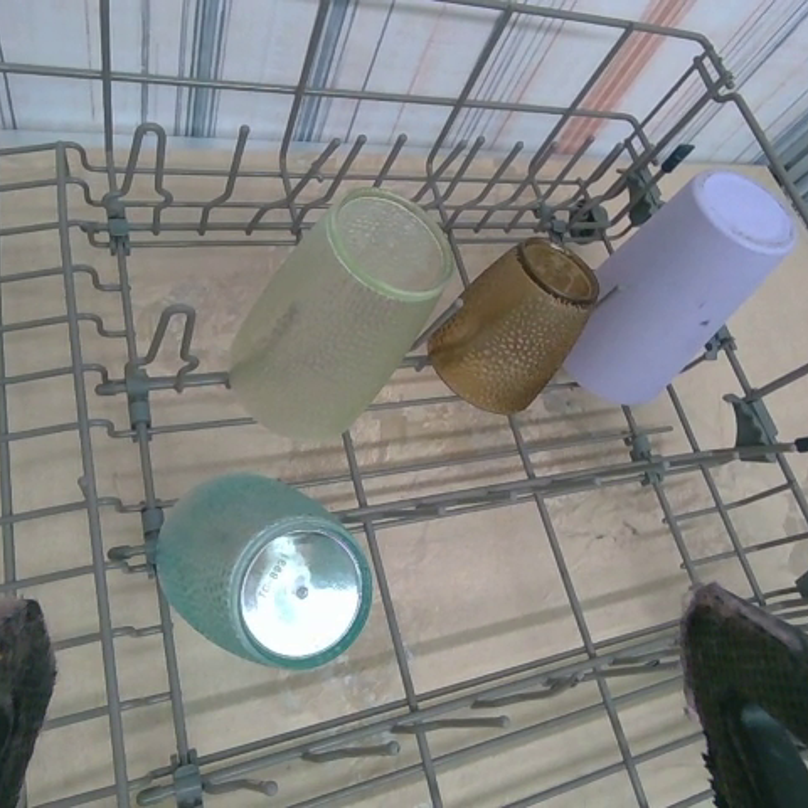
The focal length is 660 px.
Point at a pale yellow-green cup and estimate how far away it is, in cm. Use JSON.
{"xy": [337, 312], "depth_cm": 27.1}
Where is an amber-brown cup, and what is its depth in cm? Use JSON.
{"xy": [514, 324], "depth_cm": 33.6}
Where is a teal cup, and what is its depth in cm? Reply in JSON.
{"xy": [265, 569], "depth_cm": 22.7}
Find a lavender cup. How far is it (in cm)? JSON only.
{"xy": [679, 283], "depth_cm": 34.5}
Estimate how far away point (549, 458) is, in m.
0.445
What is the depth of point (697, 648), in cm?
8.6
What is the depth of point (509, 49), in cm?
50.3
